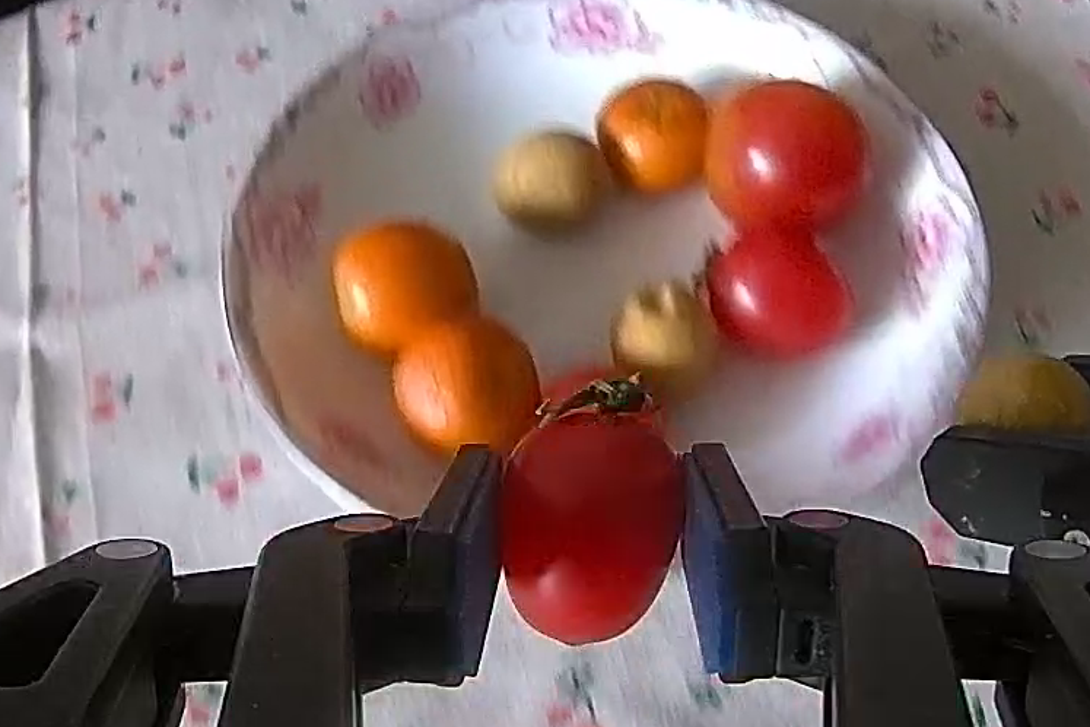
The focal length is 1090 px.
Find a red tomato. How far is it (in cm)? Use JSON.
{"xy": [788, 149], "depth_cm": 26.1}
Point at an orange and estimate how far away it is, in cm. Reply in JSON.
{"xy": [399, 281], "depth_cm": 24.2}
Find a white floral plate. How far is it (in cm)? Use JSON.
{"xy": [399, 136], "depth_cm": 29.7}
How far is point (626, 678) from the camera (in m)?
0.22
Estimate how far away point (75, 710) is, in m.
0.07
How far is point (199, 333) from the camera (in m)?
0.27
